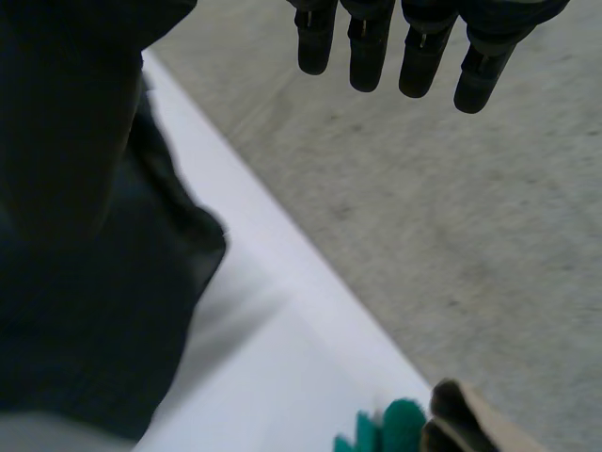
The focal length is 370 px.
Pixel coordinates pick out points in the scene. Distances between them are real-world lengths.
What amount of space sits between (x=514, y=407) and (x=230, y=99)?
0.62 meters

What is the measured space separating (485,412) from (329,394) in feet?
0.51

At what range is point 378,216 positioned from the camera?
53.9 cm

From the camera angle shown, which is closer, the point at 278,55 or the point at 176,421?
the point at 176,421

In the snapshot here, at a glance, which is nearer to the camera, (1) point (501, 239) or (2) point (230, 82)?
(1) point (501, 239)

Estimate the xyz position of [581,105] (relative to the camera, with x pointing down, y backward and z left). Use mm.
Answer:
(-140, -438, -339)

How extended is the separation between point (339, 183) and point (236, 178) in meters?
0.15

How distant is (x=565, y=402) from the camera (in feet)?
1.60

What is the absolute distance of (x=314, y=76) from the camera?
0.54 m

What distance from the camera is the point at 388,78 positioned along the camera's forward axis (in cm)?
50.6

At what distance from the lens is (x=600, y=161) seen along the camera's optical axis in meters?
0.44

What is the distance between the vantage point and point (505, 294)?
496 millimetres

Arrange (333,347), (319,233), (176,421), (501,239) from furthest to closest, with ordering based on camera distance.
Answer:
(319,233), (501,239), (333,347), (176,421)

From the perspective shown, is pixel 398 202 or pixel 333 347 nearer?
pixel 333 347

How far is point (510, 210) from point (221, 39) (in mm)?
492

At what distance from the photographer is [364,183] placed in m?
0.54

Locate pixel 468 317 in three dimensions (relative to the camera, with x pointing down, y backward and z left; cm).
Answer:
(13.3, -51.7, -24.0)

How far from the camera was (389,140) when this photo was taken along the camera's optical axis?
0.52 m

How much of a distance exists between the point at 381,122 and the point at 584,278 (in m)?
0.33

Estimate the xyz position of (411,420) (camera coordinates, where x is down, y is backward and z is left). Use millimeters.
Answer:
(174, -324, -100)

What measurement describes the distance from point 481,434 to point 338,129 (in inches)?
16.15

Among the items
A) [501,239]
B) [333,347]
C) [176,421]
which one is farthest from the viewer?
[501,239]

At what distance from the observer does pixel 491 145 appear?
47.6 cm
